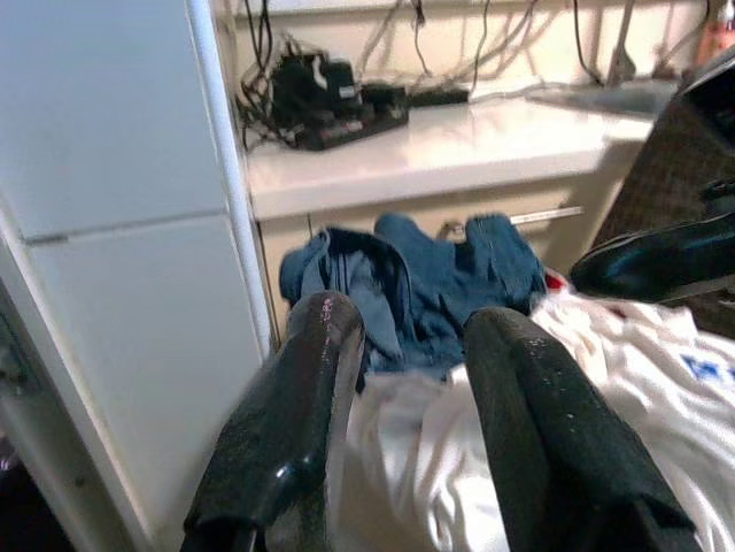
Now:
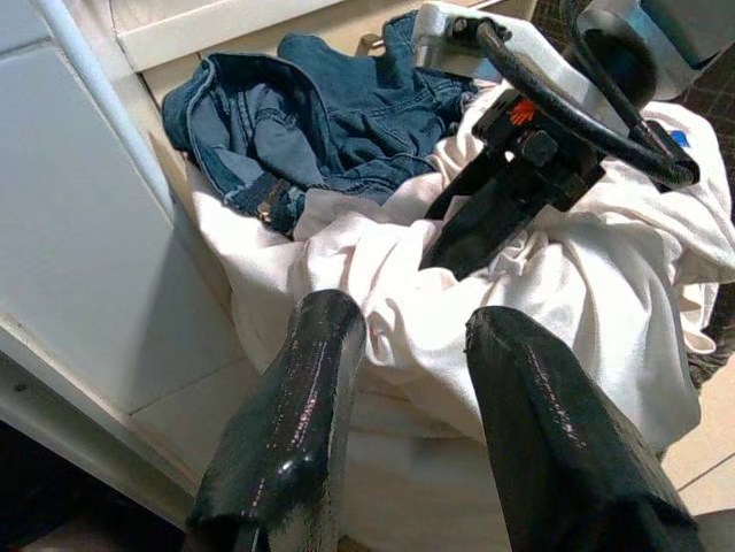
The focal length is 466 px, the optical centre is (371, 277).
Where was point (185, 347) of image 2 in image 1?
hidden
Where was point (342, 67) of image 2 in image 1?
[428, 248]
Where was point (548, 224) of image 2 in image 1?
hidden
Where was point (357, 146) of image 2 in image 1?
[433, 320]
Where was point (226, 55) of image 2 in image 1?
[340, 230]
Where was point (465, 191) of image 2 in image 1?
hidden
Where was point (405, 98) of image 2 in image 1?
[479, 284]
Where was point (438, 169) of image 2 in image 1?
hidden
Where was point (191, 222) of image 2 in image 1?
hidden
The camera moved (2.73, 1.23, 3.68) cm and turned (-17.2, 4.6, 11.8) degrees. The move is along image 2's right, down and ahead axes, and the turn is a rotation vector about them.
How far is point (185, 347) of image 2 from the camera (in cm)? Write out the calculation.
In image 1: hidden, so can't triangulate
Estimated depth ≈ 37.8 cm
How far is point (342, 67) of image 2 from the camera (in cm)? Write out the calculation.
In image 1: (428, 248)
Lens distortion: small
With the camera's turn undone = (428, 248) rotated by (17.2, -4.6, -11.8) degrees = (370, 94)
Disparity in x = 370 - 342 = 28 px
Pixels from centre = 370 - 371 = -1 px
Depth = (focal length × move right - pixels from centre × move ahead) / disparity = (466 × 2.73 - (-1) × 3.68) / 28 = (1272.18 - (-3.68)) / 28 = 1275.86 / 28 = 45.6 cm
